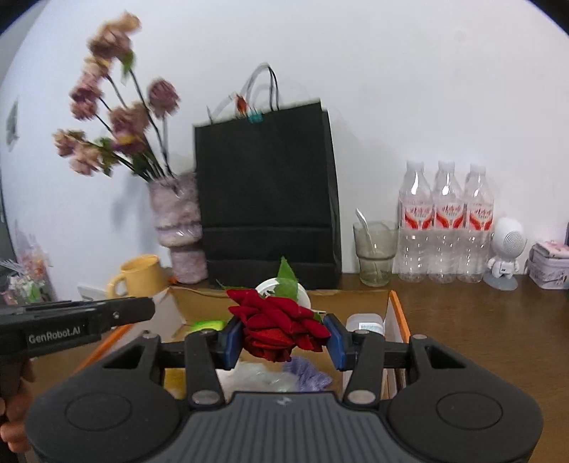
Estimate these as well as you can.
farther one between the plastic container @ (366,322) and the red fabric rose @ (280,327):
plastic container
the box @ (398,313) depth (from camera) (inches):
10.5
more distant: the spot at pixel (381,151) or the spot at pixel (293,142):
spot at pixel (381,151)
closer: the spot at pixel (257,341) or the spot at pixel (355,208):
spot at pixel (257,341)
